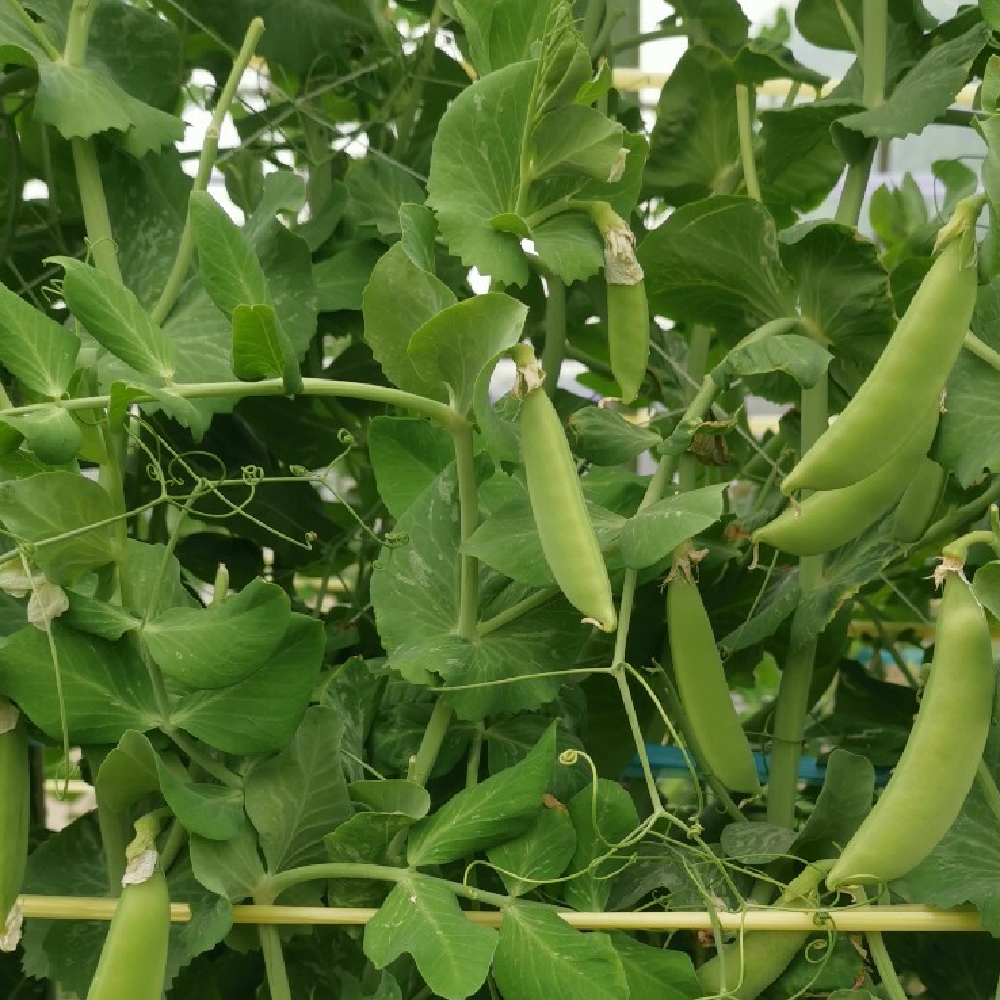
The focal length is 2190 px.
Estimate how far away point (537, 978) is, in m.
0.51
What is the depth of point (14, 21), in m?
0.56
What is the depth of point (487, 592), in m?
0.55
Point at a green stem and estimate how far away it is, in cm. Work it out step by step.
Position in the image: (206, 171)
Edge pixels: (159, 324), (256, 16)
Apparent size = √((256 − 159)² + (324 − 16)²) = 323 px
Real size ≈ 8.3 cm
Distance = focal length × real size ÷ apparent size = 2190 × 8.3 ÷ 323 = 56.3 cm
